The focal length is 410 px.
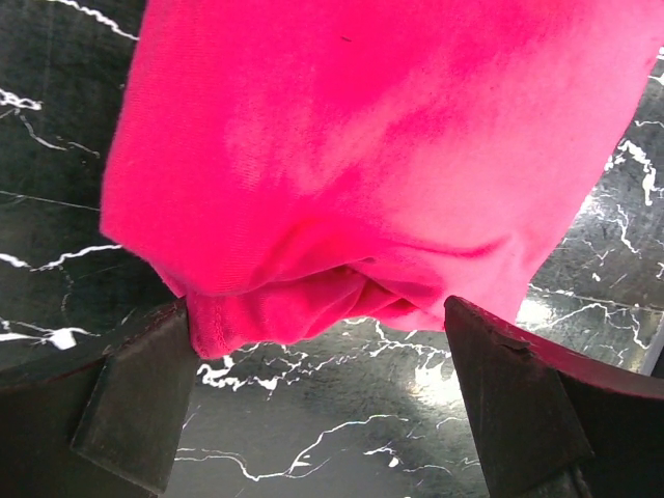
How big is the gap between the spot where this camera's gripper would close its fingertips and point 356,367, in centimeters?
6.0

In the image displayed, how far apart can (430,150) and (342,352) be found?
0.340 ft

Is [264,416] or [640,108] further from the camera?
[640,108]

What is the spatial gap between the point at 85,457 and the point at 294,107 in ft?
0.297

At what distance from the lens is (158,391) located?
0.346 ft

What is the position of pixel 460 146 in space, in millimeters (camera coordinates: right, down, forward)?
(41, -34, 130)

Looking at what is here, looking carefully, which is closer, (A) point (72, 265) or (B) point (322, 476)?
(A) point (72, 265)

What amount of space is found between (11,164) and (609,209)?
0.916 ft

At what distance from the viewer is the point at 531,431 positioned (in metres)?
0.088

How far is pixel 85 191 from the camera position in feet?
0.430

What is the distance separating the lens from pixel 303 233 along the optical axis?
0.121 meters

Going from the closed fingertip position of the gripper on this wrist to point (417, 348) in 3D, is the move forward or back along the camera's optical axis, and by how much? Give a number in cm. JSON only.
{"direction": "forward", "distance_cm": 5.7}

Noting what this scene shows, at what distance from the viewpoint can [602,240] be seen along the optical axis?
9.31 inches

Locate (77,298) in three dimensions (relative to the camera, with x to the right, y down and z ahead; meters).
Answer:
(-0.089, 0.016, 0.140)

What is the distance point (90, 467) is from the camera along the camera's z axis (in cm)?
7.6

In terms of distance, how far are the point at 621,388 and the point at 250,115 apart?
0.096 m

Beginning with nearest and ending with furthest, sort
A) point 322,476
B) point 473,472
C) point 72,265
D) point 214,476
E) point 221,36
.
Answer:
point 221,36, point 72,265, point 214,476, point 322,476, point 473,472

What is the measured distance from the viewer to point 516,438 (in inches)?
3.75

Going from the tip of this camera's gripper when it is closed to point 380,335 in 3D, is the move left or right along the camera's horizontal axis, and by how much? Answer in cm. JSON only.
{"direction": "right", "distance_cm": 2.4}

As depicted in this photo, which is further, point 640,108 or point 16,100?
point 640,108

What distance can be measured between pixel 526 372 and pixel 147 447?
0.305 feet

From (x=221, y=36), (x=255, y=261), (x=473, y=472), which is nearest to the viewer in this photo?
(x=221, y=36)

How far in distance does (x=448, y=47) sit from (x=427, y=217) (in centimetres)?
5.2

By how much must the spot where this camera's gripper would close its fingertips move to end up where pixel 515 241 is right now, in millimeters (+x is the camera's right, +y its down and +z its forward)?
(73, -24, 9)

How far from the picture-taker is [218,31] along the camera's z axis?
3.73 inches

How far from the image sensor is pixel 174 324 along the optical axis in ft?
0.381

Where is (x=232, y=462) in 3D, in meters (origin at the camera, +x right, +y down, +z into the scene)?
(-0.046, 0.096, 0.185)
